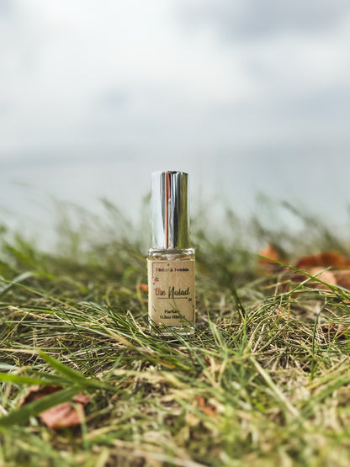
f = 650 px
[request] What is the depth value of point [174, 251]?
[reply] 13.0 inches
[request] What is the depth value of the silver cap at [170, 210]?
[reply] 13.0 inches
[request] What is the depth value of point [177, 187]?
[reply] 13.1 inches
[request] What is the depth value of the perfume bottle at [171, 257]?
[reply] 13.0 inches
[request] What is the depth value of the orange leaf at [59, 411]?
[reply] 10.3 inches
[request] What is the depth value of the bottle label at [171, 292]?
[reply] 12.9 inches
